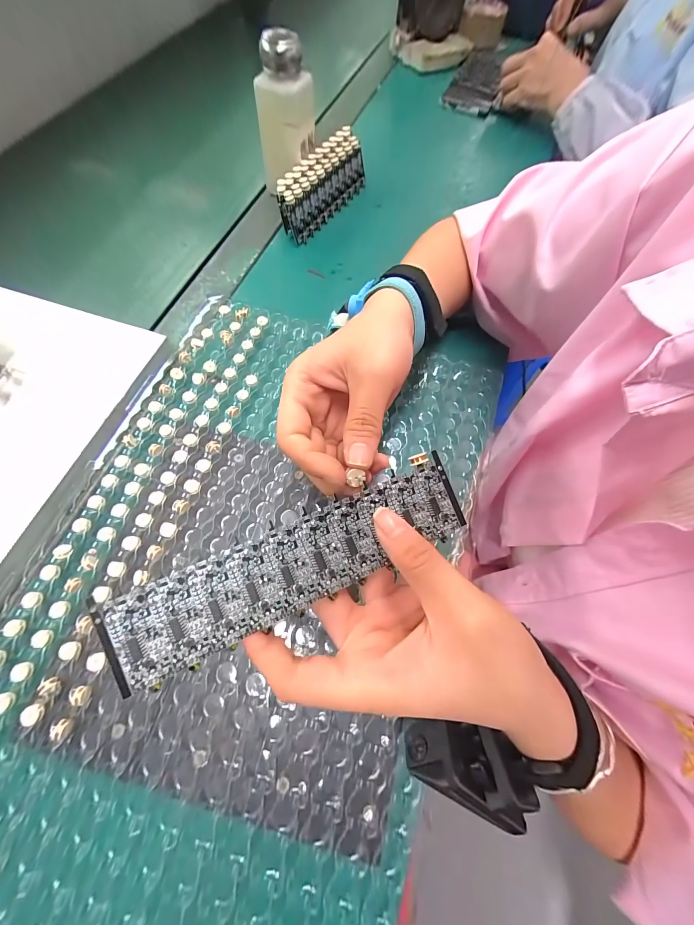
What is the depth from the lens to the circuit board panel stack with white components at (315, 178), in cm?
38.9
